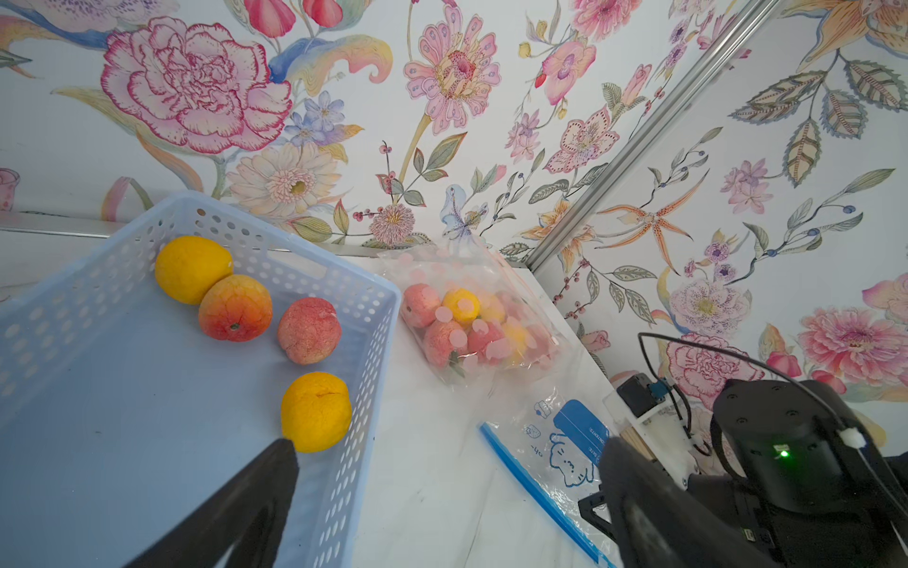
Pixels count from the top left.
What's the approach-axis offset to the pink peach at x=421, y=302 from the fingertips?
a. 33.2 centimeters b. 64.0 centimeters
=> a
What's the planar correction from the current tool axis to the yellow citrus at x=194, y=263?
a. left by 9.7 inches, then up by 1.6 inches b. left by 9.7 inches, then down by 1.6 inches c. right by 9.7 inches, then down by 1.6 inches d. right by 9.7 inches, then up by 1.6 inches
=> b
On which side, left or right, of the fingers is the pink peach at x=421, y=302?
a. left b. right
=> a
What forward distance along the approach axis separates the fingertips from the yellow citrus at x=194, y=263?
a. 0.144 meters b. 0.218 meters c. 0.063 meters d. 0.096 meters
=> b
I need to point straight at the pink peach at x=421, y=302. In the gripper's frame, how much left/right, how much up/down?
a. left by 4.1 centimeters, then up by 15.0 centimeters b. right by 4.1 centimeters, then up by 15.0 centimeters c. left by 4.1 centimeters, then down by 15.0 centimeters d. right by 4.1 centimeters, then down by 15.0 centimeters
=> c
